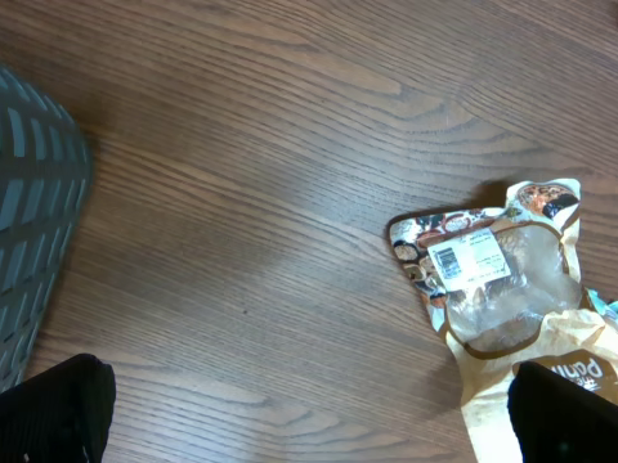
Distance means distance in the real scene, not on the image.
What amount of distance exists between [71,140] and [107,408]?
0.208 metres

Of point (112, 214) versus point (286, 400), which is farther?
point (286, 400)

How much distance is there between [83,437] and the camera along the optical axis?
0.088 meters

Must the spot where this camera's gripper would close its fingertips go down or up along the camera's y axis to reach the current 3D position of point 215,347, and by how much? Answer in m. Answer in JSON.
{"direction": "down", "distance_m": 0.063}

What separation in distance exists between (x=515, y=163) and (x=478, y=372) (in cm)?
18.0

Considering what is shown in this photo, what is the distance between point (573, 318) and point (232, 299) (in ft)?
0.897

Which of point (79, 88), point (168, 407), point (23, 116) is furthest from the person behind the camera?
point (168, 407)

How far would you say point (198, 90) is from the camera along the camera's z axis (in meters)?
0.323

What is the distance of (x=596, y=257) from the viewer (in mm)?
373

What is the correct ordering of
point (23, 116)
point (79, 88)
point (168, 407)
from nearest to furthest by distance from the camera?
point (23, 116) → point (79, 88) → point (168, 407)

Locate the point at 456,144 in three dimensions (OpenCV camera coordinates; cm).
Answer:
(12.3, -7.2, 34.8)

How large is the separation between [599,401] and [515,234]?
300mm

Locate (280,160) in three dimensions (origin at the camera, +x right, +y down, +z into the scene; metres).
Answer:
(-0.023, -0.057, 0.336)

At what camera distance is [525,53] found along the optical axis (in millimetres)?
345

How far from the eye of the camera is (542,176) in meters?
0.359

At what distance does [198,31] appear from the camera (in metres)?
0.318

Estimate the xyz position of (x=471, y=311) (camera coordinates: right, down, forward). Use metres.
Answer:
(0.143, 0.071, 0.366)

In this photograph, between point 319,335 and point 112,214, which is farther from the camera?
point 319,335

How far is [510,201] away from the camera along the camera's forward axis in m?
0.342

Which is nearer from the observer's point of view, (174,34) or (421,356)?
(174,34)

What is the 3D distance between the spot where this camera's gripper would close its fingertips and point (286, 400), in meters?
0.289

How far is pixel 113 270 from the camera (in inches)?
13.15

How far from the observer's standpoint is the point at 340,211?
345mm

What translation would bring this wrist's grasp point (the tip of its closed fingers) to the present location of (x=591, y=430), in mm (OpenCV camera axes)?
(49, 0, -25)

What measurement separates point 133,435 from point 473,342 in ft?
1.001

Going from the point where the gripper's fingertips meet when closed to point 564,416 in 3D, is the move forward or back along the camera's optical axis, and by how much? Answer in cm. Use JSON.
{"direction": "back", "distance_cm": 1.8}

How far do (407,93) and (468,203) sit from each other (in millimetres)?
106
